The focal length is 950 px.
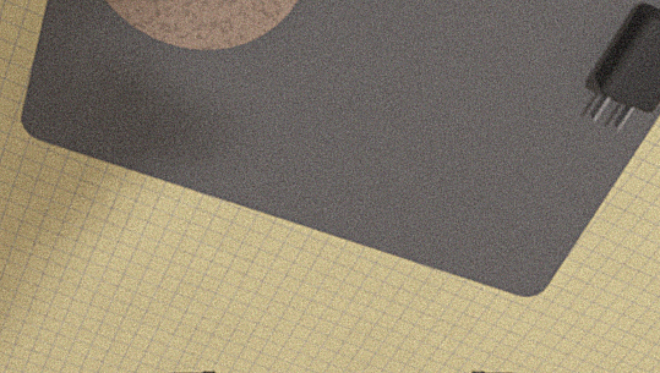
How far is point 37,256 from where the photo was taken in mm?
516

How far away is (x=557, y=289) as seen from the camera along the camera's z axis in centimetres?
51.3

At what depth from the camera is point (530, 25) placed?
427 millimetres

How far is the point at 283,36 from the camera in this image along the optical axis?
43.6 cm

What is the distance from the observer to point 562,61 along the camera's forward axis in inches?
17.17

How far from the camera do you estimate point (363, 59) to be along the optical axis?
44.0 cm

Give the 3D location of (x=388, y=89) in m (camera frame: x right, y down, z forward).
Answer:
(0.028, -0.046, 0.449)

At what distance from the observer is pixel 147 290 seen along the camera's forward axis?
20.73 inches

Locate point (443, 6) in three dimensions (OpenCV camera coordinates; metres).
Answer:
(0.051, -0.080, 0.424)

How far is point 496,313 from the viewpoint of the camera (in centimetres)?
52.5
